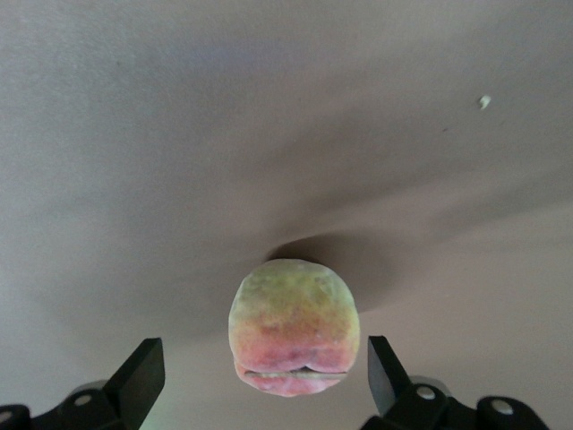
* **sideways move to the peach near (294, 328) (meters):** 0.014 right
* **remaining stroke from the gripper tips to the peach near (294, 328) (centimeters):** 1.6
